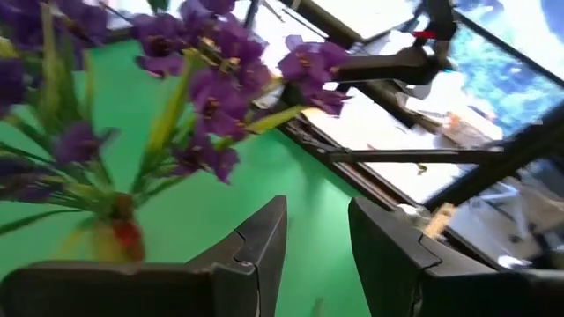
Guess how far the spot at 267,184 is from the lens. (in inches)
approximately 21.1 inches
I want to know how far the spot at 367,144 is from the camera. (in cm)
approximately 74.7 centimeters
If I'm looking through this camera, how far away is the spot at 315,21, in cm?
approximately 85.5 centimeters
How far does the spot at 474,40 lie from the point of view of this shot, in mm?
approximately 2631 millimeters
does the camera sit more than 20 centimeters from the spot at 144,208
yes
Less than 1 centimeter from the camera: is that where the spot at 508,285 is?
no
